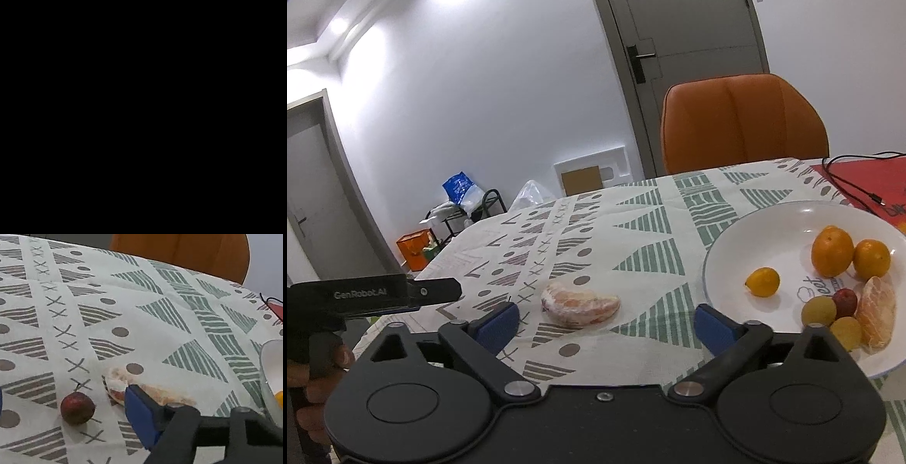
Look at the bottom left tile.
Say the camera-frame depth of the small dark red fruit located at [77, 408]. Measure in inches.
Around 7.9 in
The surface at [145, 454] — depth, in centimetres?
Around 21.8 cm
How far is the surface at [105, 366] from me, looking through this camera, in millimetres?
Around 264 mm
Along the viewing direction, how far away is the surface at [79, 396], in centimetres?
Around 20.7 cm
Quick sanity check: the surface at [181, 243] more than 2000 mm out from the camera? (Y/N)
N
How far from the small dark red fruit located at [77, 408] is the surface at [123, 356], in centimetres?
Around 9.6 cm
